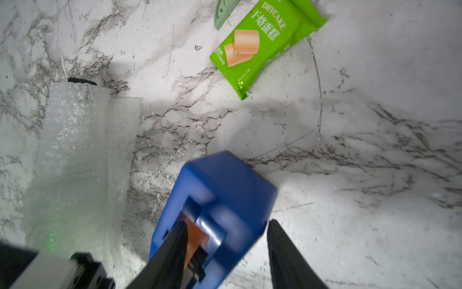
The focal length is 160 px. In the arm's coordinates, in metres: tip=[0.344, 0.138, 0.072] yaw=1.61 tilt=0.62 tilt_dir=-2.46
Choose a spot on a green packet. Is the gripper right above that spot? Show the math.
Green packet: pixel (262, 42)
Where the gripper would land: (226, 232)
Offset right in the image ≈ 0.014 m
Offset up in the image ≈ 0.124 m
Image right, in the arm's axes = (cos(yaw), sin(yaw)) = (cos(1.61), sin(1.61)) = (-0.039, 0.999)
Image up, in the arm's axes = (-sin(yaw), cos(yaw)) = (-0.999, -0.039)
Move = offset right × image right + offset up × image up = 0.014 × (-0.039, 0.999) + 0.124 × (-0.999, -0.039) = (-0.124, 0.009) m
Goal = tip + move = (0.344, 0.138) + (-0.124, 0.009) = (0.220, 0.147) m
Length of the move = √((-0.124)² + 0.009²) = 0.124 m
Lined up (within 0.02 m)? 0.124 ≥ 0.02, so no
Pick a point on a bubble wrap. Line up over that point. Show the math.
Bubble wrap: pixel (74, 150)
Where the gripper would land: (226, 232)
Offset right in the image ≈ -0.225 m
Offset up in the image ≈ 0.040 m
Image right, in the arm's axes = (cos(yaw), sin(yaw)) = (cos(1.61), sin(1.61)) = (-0.039, 0.999)
Image up, in the arm's axes = (-sin(yaw), cos(yaw)) = (-0.999, -0.039)
Move = offset right × image right + offset up × image up = -0.225 × (-0.039, 0.999) + 0.040 × (-0.999, -0.039) = (-0.031, -0.226) m
Goal = tip + move = (0.344, 0.138) + (-0.031, -0.226) = (0.313, -0.088) m
Length of the move = √((-0.031)² + (-0.226)²) = 0.228 m
Lined up before moving (within 0.02 m)? 0.228 ≥ 0.02, so no
